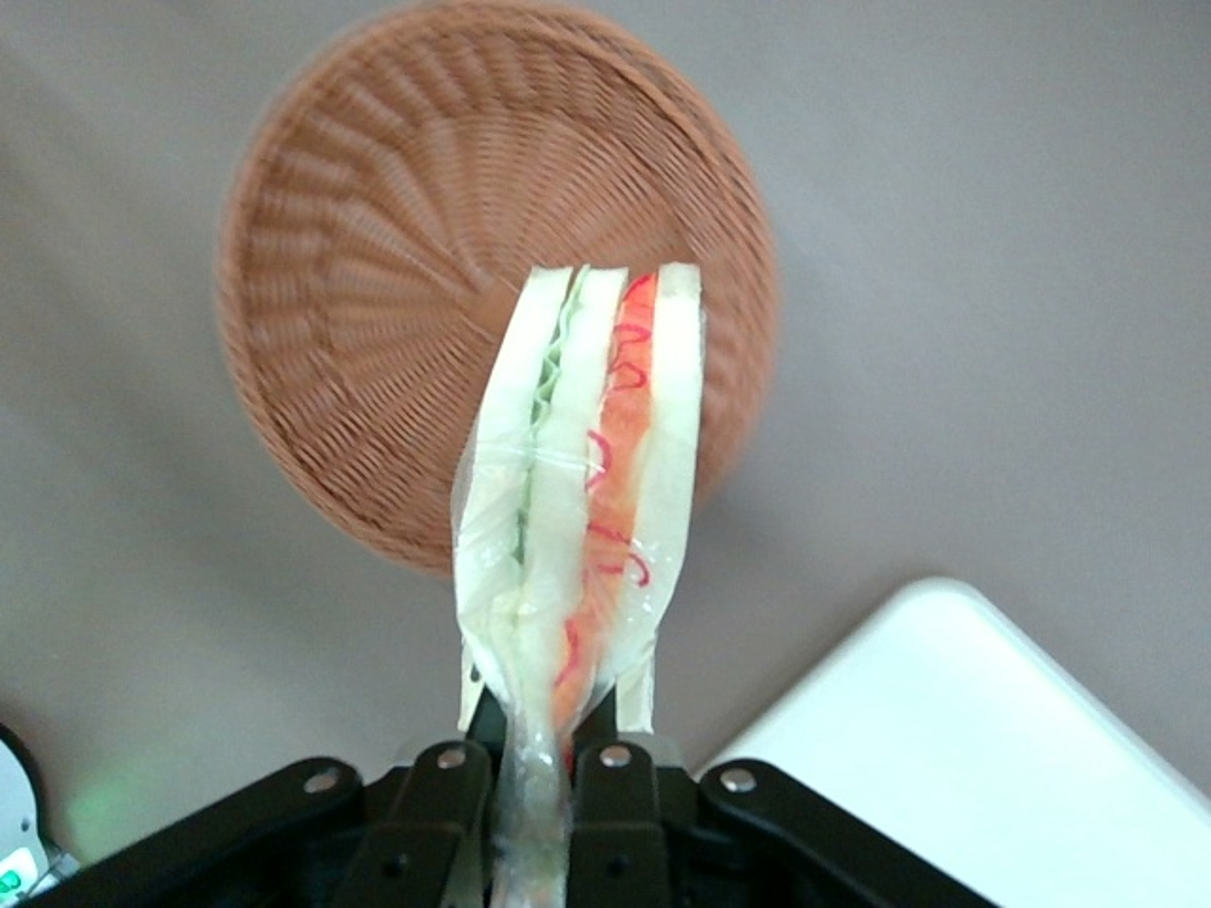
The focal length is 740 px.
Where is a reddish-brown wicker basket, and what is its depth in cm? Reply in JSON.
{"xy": [473, 142], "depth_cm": 39.9}
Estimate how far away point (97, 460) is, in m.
0.48
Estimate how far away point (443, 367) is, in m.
0.43
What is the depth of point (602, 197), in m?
0.40
